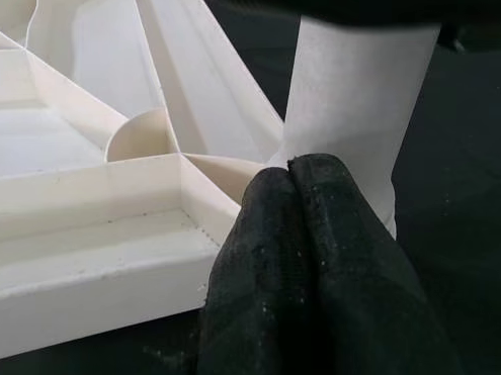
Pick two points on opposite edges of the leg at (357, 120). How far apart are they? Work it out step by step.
True size ≈ 3.2 cm
Opposite edges: (288, 106), (405, 131)
Apparent size = √((405 − 288)² + (131 − 106)²) = 120 px
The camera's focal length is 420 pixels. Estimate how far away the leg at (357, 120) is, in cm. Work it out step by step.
Distance = focal length × true size / apparent size = 420 × 3.2 / 120 = 11.2 cm
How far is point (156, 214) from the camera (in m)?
0.173
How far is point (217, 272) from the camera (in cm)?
6.7
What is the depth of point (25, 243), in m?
0.157
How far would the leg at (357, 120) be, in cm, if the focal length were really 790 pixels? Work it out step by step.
Distance = focal length × true size / apparent size = 790 × 3.2 / 120 = 21.1 cm
